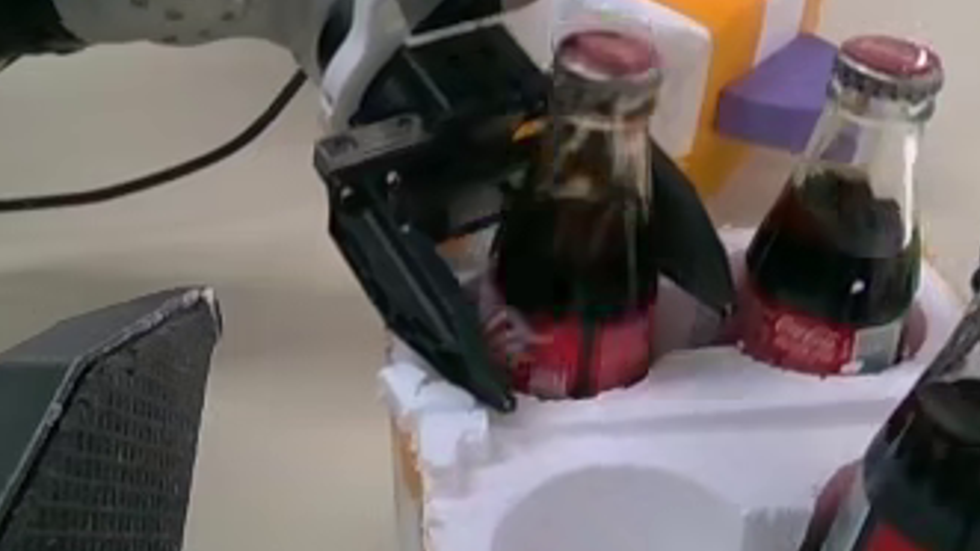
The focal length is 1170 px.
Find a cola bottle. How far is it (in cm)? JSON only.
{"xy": [830, 279], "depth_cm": 32.1}
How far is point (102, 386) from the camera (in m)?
0.078
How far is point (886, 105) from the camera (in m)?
0.300
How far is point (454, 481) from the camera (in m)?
0.296
